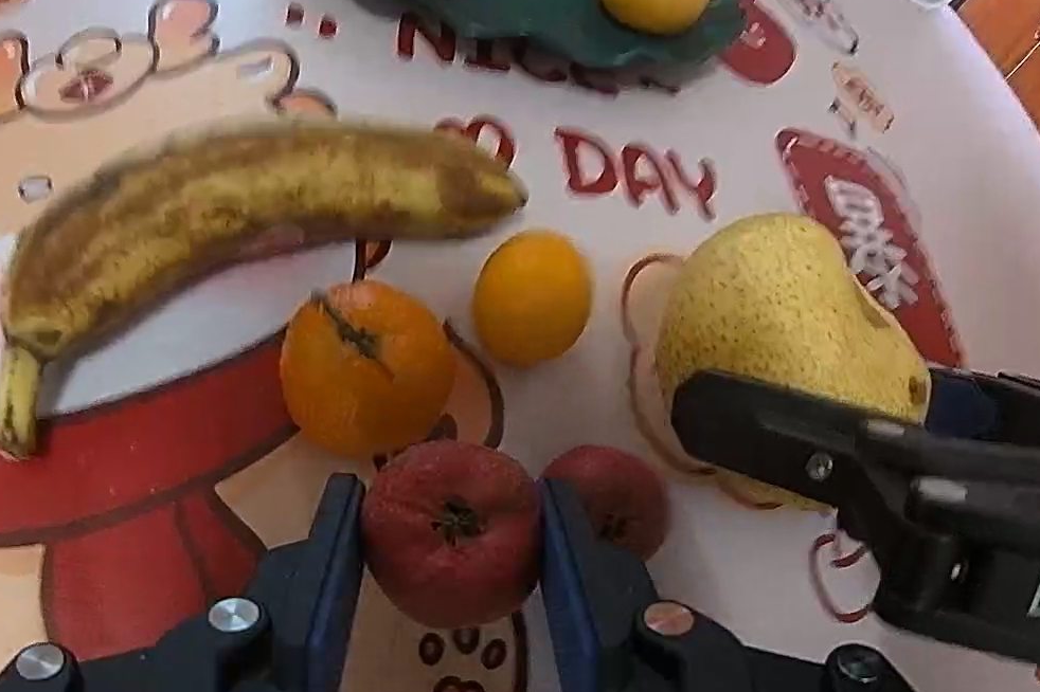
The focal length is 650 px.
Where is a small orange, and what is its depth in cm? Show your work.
Location: (533, 296)
Edges: (501, 363), (564, 236)
Span in pixels = √((564 - 501)² + (363 - 236)²) = 142 px
Physical span ≈ 3.8 cm
Distance = focal length × physical span / span in pixels = 650 × 3.8 / 142 = 17.4 cm
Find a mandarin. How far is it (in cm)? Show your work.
Location: (363, 364)
Edges: (283, 390), (452, 346)
Span in pixels = √((452 - 283)² + (390 - 346)²) = 175 px
Physical span ≈ 3.9 cm
Distance = focal length × physical span / span in pixels = 650 × 3.9 / 175 = 14.5 cm
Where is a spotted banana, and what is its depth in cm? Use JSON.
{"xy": [232, 216], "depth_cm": 15.0}
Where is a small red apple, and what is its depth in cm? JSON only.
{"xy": [449, 551], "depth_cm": 10.3}
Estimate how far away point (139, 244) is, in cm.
14.0
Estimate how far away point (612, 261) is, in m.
0.206
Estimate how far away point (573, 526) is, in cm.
10.0
